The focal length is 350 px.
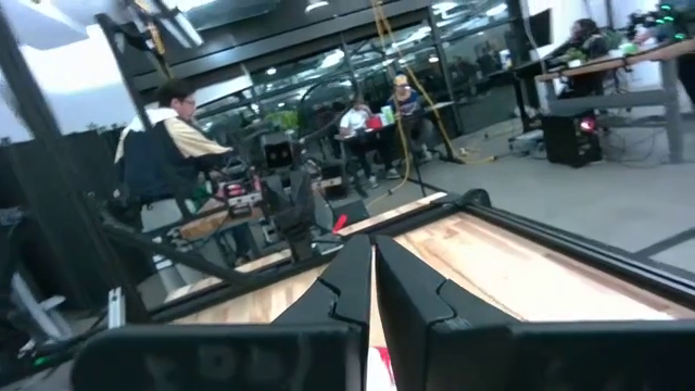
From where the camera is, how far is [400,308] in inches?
3.05

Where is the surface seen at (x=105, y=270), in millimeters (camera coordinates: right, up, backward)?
(-466, -151, -681)

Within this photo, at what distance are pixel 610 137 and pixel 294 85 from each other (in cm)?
365.4

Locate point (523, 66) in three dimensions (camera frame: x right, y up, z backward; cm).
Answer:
(218.4, 155.2, -431.2)

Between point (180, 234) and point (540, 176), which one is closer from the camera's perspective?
point (180, 234)

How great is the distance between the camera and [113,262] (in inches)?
26.82

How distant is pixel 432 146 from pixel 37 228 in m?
4.50

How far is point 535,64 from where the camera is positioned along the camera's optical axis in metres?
4.12

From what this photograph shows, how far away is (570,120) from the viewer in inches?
132.29

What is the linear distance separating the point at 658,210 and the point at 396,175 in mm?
3192

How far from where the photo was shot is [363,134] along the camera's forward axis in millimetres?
4754

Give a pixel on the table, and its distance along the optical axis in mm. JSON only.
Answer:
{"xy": [239, 285], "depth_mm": 756}

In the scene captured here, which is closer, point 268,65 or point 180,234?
point 180,234

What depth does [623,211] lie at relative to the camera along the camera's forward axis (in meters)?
2.36

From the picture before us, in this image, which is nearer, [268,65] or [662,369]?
[662,369]

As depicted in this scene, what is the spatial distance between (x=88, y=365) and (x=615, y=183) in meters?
3.55

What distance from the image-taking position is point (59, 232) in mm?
2799

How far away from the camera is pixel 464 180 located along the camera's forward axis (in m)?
4.16
